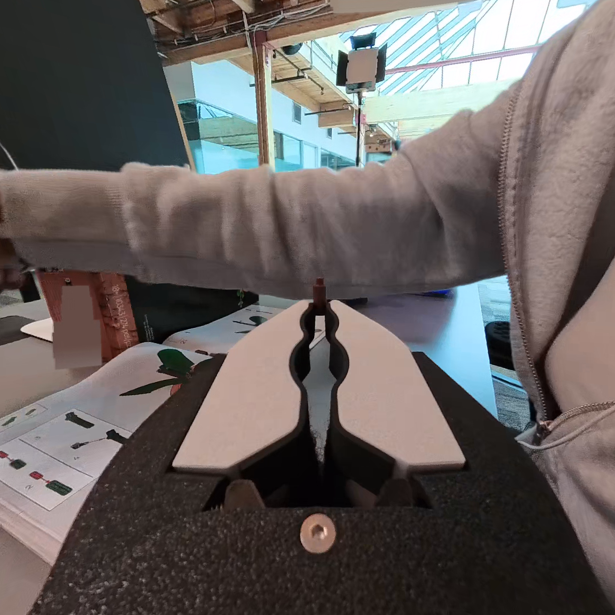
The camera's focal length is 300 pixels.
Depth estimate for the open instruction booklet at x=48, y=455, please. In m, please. roughly 0.214m
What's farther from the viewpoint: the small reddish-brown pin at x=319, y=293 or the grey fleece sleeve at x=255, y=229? the grey fleece sleeve
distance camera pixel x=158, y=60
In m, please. roughly 0.526m
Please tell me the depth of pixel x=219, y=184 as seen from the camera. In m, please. roughly 0.253m
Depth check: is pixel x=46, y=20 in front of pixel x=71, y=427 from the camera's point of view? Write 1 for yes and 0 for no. 0
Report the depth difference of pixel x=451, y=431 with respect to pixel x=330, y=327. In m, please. roughly -0.047m
